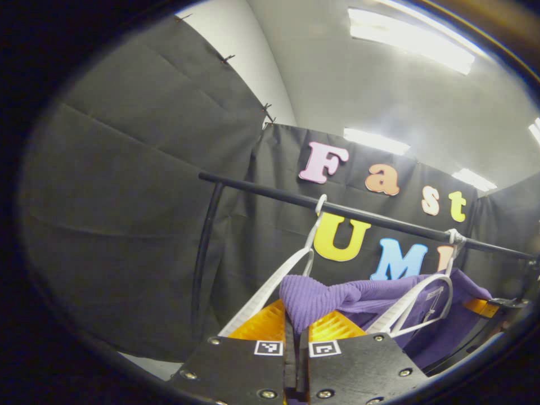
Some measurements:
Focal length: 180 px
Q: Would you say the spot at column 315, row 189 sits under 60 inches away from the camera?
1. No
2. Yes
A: 2
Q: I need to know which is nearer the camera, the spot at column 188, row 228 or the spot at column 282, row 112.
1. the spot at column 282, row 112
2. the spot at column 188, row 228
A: 2
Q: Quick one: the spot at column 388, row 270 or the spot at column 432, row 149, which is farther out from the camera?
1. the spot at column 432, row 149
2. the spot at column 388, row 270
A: 1
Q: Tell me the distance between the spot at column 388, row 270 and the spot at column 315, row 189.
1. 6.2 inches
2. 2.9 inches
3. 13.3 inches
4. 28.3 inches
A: 4
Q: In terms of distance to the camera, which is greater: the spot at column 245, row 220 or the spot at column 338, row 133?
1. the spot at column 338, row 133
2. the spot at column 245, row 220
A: 1
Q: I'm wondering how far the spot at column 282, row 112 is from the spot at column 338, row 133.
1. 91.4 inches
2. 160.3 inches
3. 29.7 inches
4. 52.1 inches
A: 4
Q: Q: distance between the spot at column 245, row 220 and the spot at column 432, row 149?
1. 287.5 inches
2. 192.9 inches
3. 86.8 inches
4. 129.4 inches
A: 4
